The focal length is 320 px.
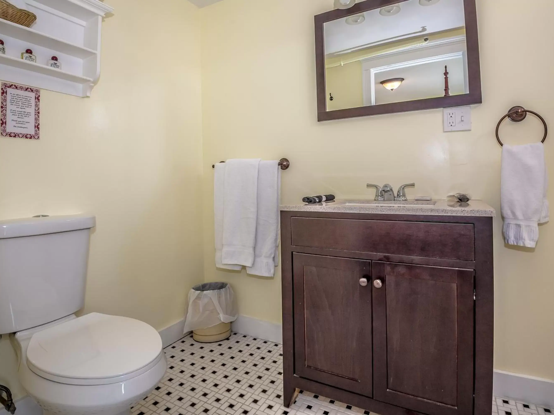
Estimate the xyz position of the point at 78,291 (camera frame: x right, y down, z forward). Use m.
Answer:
(-0.81, 0.34, 1.32)

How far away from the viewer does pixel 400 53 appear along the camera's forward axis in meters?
1.51

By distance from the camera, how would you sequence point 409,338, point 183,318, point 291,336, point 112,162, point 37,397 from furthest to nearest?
1. point 183,318
2. point 112,162
3. point 291,336
4. point 409,338
5. point 37,397

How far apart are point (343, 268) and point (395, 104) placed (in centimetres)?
84

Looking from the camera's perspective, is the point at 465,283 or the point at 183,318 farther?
the point at 183,318

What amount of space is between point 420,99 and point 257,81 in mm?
936

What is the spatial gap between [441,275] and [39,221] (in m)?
1.43

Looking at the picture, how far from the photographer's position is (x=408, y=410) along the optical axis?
44.2 inches

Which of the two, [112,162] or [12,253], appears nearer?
[12,253]

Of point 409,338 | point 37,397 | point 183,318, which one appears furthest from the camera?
point 183,318

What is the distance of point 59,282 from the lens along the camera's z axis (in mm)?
1246

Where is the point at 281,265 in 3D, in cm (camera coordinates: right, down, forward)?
(2, 24, 129)

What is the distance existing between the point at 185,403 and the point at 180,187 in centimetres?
115

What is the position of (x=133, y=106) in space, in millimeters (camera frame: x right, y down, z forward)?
(-757, -532, 1689)

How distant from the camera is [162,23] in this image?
1.85 meters

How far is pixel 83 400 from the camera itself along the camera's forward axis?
879 mm

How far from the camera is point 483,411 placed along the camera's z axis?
101 cm

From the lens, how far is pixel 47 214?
1.34m

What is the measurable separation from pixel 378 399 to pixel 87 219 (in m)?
1.35

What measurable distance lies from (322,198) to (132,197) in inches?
39.5

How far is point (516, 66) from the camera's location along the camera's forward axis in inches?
51.4

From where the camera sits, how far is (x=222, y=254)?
1.82 meters
